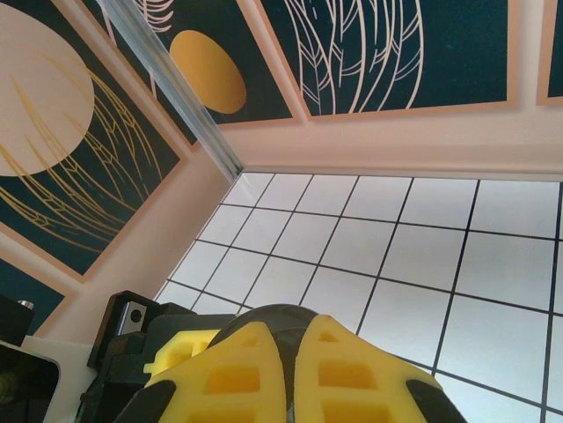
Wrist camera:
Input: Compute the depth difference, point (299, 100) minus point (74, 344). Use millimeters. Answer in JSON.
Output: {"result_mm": 477}
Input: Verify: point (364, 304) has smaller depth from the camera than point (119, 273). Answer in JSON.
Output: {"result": true}
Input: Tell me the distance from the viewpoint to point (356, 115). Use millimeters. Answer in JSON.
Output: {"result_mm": 593}
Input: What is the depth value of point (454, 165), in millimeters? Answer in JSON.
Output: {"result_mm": 569}
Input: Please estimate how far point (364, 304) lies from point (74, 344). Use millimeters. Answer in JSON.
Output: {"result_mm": 397}
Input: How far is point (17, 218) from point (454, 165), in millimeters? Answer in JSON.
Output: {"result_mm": 711}
